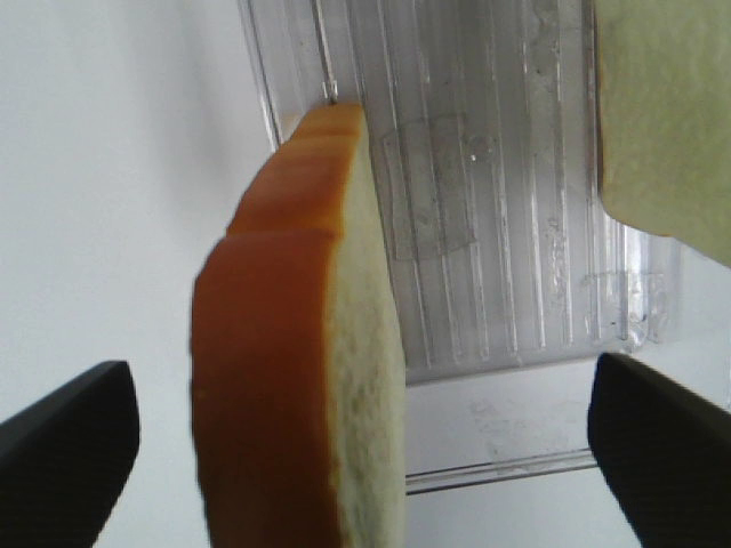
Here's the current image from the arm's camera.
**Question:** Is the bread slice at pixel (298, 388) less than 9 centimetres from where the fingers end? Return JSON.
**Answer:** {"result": true}

